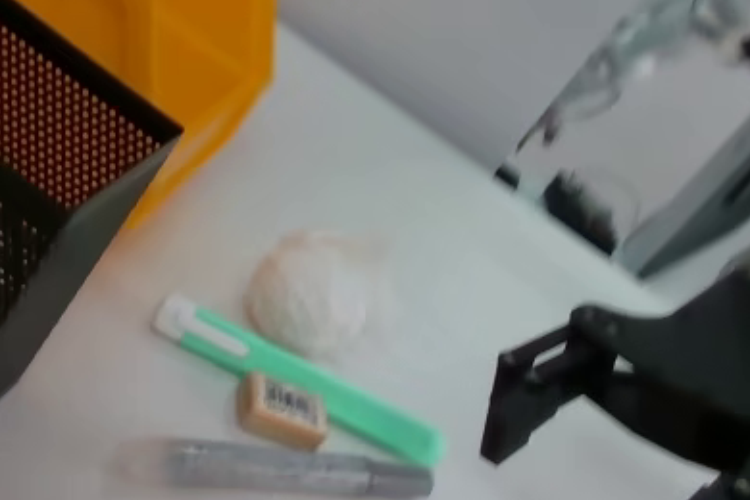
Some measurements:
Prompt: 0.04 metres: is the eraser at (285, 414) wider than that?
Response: no

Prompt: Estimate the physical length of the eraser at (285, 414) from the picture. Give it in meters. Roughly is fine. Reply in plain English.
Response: 0.04 metres or so.

